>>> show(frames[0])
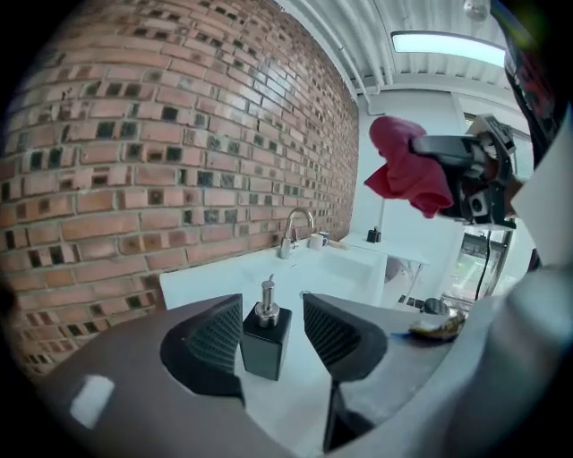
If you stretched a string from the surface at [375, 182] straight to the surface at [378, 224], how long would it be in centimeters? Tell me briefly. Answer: About 172.5 centimeters apart.
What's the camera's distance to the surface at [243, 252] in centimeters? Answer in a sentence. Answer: The surface at [243, 252] sits about 54.9 centimeters away.
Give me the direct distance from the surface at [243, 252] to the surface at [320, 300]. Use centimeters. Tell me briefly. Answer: About 50.9 centimeters apart.
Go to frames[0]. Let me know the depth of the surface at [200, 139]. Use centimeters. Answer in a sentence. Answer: The camera is 33.3 centimeters from the surface at [200, 139].
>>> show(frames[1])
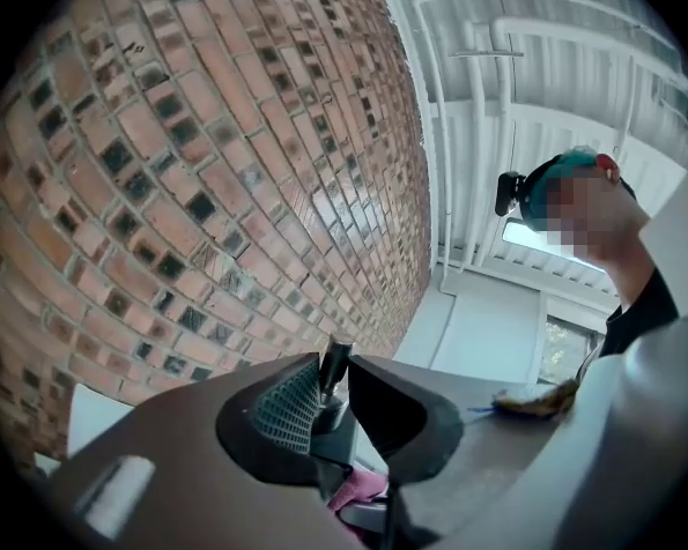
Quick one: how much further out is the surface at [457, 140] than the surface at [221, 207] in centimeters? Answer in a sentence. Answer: Depth difference is 74.3 centimeters.
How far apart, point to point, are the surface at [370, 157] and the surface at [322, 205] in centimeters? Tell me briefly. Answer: Estimated: 30.1 centimeters.
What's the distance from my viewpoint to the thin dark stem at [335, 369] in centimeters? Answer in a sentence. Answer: I'd say 10.5 centimeters.
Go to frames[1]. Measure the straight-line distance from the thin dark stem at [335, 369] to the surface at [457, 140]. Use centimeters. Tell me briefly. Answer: About 176.1 centimeters.
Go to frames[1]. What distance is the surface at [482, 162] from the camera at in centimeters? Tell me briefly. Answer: About 88.0 centimeters.
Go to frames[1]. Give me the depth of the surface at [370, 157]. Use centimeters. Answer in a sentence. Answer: The depth is 57.1 centimeters.
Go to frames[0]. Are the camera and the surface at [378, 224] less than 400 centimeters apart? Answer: yes
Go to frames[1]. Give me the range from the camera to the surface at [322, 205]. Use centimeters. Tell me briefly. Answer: 48.4 centimeters or so.
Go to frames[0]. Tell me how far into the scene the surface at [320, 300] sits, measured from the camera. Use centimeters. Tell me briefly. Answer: Looks like 9.2 centimeters.
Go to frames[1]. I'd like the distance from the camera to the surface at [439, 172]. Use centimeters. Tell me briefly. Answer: Roughly 129.4 centimeters from the viewpoint.
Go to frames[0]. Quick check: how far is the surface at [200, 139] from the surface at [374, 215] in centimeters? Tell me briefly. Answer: 183.5 centimeters or so.
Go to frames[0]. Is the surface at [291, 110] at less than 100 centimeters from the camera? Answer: yes
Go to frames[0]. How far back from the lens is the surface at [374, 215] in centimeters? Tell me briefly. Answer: Close to 155.1 centimeters.
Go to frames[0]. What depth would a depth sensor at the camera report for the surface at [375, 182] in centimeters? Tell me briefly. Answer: Close to 15.1 centimeters.
